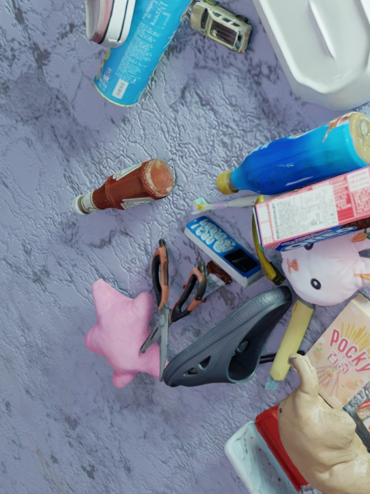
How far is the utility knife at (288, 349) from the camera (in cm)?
88.3
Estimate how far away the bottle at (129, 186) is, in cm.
96.7
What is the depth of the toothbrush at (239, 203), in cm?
84.6
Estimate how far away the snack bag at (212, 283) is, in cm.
92.1
